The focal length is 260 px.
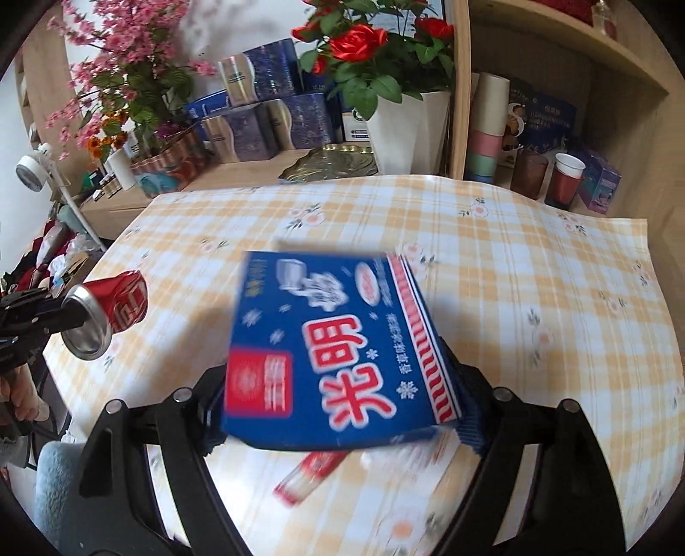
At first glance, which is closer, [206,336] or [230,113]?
[206,336]

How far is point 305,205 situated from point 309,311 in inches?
13.59

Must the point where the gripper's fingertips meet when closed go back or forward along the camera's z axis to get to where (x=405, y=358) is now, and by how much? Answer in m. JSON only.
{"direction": "back", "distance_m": 0.037}

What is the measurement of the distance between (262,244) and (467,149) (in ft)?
1.24

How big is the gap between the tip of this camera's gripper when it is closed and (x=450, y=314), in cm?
17.2

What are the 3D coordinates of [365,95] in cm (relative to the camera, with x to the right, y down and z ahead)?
(3.0, -23.8, 29.1)

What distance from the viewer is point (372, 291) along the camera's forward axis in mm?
120

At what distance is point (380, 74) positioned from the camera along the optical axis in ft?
0.95

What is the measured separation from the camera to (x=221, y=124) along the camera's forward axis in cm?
61.1

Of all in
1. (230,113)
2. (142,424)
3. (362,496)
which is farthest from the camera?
(230,113)

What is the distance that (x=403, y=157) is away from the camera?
1.399ft

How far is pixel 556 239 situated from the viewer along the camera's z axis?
0.31 metres

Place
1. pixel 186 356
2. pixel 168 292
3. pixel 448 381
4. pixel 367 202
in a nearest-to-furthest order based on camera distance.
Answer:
pixel 448 381 → pixel 186 356 → pixel 168 292 → pixel 367 202

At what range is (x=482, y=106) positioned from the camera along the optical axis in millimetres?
315

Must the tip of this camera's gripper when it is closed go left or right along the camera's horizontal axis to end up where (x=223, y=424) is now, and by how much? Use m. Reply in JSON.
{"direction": "left", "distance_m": 0.039}

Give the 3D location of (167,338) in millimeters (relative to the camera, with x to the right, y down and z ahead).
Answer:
(-228, 83, 279)

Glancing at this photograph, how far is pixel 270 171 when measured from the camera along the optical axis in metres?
0.61

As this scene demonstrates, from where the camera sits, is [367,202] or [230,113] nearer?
[367,202]

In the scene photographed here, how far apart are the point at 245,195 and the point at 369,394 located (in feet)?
1.61

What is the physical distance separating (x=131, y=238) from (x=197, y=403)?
620 millimetres

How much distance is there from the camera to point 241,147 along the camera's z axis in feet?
2.16

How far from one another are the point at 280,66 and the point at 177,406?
2.284 ft

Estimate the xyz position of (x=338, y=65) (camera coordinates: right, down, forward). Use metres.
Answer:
(-0.007, -0.323, 0.313)

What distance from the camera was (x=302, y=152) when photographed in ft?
2.19

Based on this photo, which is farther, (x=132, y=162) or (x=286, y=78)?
(x=132, y=162)

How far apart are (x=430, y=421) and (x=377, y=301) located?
0.06 meters

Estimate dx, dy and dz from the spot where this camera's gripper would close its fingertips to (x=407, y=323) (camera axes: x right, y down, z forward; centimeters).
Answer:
(2.6, -1.6, -2.2)
